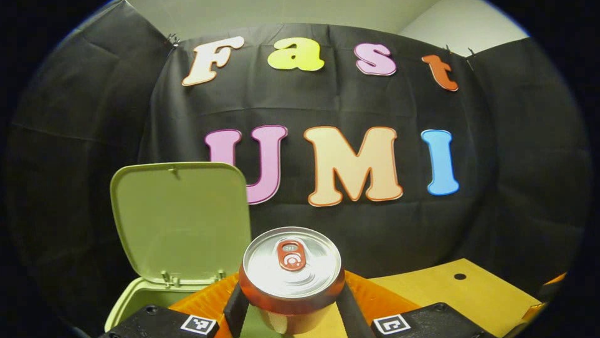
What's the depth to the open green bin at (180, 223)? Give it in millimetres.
212 mm
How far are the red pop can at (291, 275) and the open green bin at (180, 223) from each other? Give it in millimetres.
188 mm
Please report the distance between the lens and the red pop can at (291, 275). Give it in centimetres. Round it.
10 cm
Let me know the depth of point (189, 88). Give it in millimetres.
695 mm
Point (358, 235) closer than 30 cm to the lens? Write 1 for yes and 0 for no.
0
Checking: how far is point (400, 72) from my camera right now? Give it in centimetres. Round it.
68 cm
